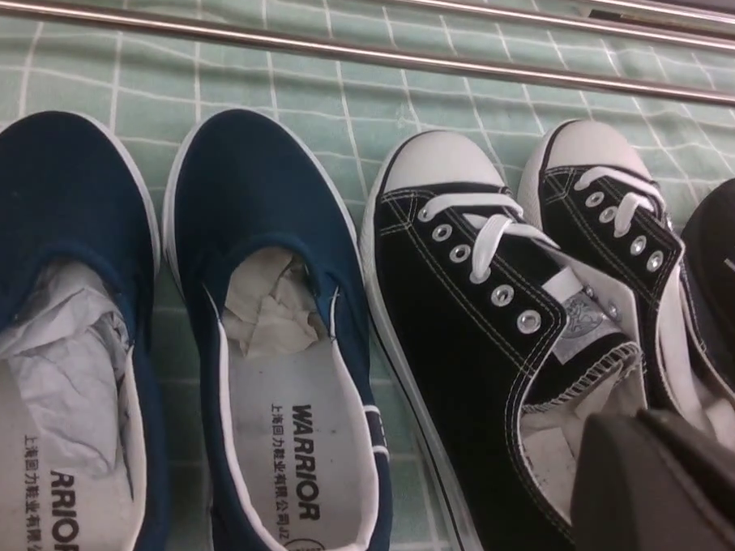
For pixel (234, 501) versus pixel (566, 459), the deeper object is pixel (566, 459).
The distance from the camera to pixel (531, 469) is 28.6 cm.
Of the two, pixel (148, 164) and pixel (572, 297), the farther is pixel (148, 164).
